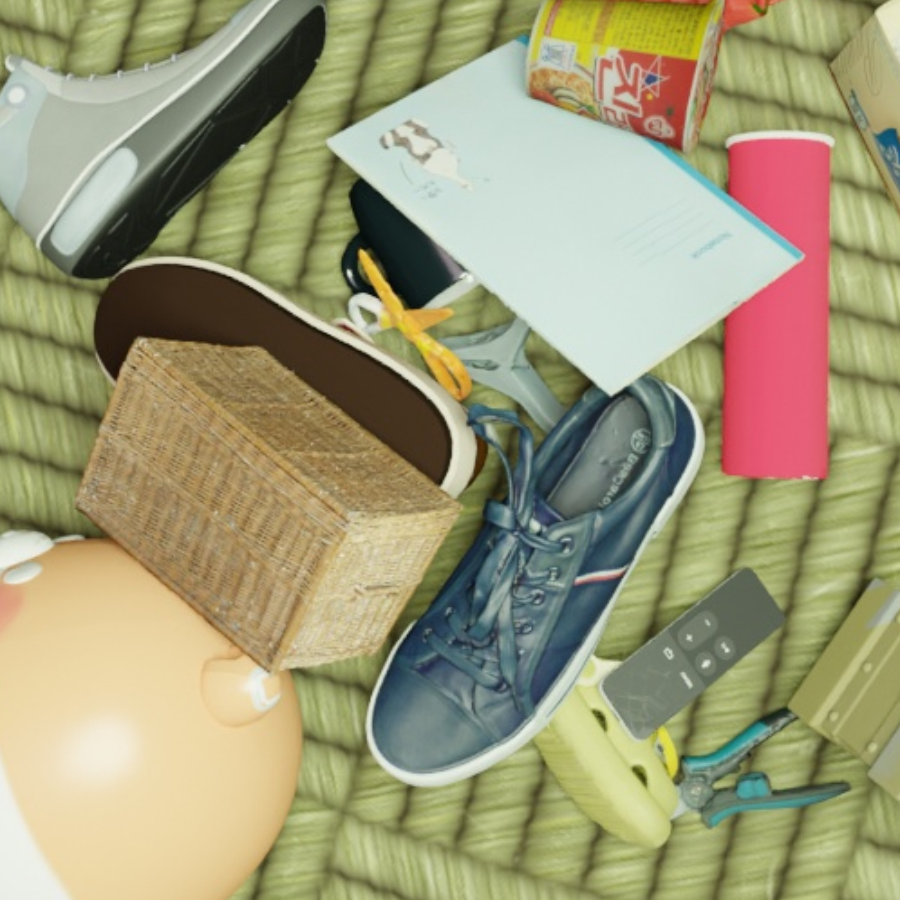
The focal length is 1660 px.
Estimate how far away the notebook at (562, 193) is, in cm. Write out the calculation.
Opposite edges: (420, 88), (701, 335)
True span across the view ≈ 23.5 cm
Apparent span = √((701 - 420)² + (335 - 88)²) = 374 px
Distance from the camera = focal length · true span / apparent span = 1660 · 23.5 / 374 = 104.3 cm
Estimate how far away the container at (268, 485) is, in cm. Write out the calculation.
Opposite edges: (116, 380), (405, 605)
True span across the view ≈ 21.4 cm
Apparent span = √((405 - 116)² + (605 - 380)²) = 366 px
Distance from the camera = focal length · true span / apparent span = 1660 · 21.4 / 366 = 97.1 cm
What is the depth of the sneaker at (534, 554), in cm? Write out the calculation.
Opposite edges: (648, 374), (411, 785)
True span across the view ≈ 28.3 cm
Apparent span = √((648 - 411)² + (785 - 374)²) = 474 px
Distance from the camera = focal length · true span / apparent span = 1660 · 28.3 / 474 = 99.1 cm
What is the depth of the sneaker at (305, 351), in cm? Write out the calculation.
Opposite edges: (96, 306), (474, 435)
True span across the view ≈ 26.5 cm
Apparent span = √((474 - 96)² + (435 - 306)²) = 399 px
Distance from the camera = focal length · true span / apparent span = 1660 · 26.5 / 399 = 110.3 cm
